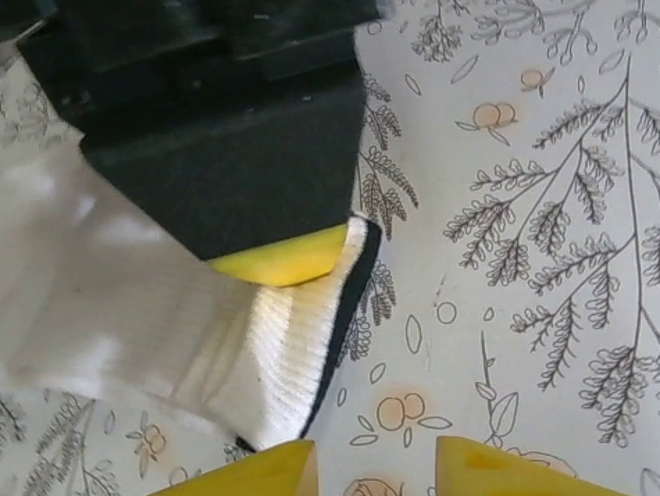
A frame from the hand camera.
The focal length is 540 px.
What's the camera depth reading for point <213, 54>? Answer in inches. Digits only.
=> 4.2
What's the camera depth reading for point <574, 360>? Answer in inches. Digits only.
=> 5.4
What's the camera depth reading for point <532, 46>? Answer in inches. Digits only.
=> 7.3
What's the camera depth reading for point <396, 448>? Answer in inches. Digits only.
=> 5.6
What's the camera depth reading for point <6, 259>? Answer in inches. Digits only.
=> 8.3
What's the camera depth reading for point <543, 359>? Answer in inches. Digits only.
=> 5.5
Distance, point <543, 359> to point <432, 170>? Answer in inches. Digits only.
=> 2.7
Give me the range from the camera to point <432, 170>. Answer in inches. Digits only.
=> 6.9
